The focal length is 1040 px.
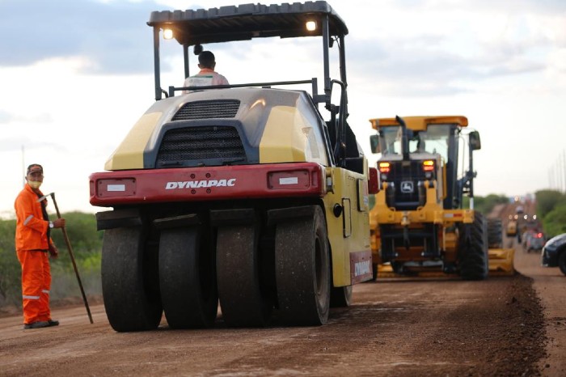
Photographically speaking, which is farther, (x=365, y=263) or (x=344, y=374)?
(x=365, y=263)

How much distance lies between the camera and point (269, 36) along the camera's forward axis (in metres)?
12.7

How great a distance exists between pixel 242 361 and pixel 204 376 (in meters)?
0.77

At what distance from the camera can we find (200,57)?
11.7 metres

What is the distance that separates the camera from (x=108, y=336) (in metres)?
9.71

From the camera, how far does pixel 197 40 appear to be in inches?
504

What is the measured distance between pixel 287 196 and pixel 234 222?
0.56 meters

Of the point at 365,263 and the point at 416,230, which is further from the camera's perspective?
the point at 416,230

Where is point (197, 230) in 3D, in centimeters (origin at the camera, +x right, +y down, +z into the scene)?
(-82, 40, 996)

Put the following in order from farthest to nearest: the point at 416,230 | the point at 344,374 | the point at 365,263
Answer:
the point at 416,230 > the point at 365,263 > the point at 344,374

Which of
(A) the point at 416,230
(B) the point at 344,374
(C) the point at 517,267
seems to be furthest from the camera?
(C) the point at 517,267

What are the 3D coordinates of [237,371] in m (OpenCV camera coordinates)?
(-0.29, 1.18, 6.71)

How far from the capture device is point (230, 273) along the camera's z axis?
9.73 metres

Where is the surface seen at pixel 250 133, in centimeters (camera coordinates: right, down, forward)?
(-31, -53, 989)

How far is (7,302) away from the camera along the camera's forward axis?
18.5 metres

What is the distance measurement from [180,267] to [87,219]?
81.1 feet

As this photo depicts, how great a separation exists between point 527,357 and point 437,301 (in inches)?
281

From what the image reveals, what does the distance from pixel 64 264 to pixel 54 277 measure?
3366 mm

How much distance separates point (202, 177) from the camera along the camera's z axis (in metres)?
9.62

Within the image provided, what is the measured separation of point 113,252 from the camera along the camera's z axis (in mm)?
10031

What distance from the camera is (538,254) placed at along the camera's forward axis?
54.4 metres

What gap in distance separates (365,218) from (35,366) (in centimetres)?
593

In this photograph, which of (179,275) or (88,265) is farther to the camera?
(88,265)
